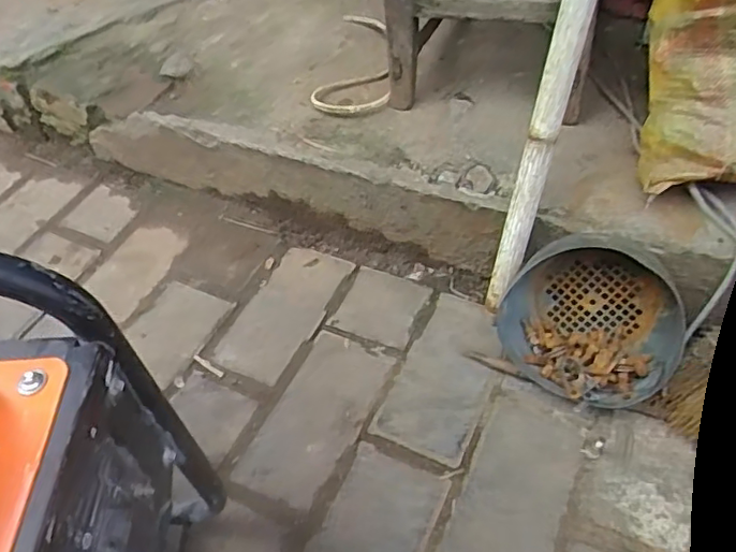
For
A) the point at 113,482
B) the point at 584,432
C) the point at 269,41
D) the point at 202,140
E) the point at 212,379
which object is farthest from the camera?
the point at 269,41

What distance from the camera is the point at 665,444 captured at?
0.742 metres

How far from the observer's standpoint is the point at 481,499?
71.1 cm

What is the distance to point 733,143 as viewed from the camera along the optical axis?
68.5 cm

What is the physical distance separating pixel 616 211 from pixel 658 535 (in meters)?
0.370

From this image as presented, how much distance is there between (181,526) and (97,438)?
35.8 centimetres

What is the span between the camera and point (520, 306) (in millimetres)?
825

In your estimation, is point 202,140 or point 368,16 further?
point 368,16

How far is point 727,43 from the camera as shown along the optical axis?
67.5 centimetres

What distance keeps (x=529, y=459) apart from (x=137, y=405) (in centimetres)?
46.8

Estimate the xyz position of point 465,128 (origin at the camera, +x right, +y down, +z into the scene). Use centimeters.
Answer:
(13.6, -20.6, 88.1)

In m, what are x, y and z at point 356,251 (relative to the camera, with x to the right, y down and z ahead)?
(-0.018, -0.038, 0.983)

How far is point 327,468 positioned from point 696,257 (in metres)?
0.496

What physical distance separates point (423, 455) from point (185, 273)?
472 millimetres

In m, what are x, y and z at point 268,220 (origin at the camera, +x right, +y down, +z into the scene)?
(-0.162, -0.090, 1.028)

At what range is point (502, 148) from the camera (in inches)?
33.27

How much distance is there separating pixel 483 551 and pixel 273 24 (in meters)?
0.909

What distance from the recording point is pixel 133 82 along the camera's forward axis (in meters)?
1.088

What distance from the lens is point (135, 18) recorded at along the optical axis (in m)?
1.231

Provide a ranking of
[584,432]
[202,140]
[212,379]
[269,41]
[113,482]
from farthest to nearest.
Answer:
[269,41]
[202,140]
[212,379]
[584,432]
[113,482]

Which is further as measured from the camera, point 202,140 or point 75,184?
point 75,184

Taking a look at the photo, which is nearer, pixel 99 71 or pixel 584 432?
pixel 584 432

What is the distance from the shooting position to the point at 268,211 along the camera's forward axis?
1020 millimetres
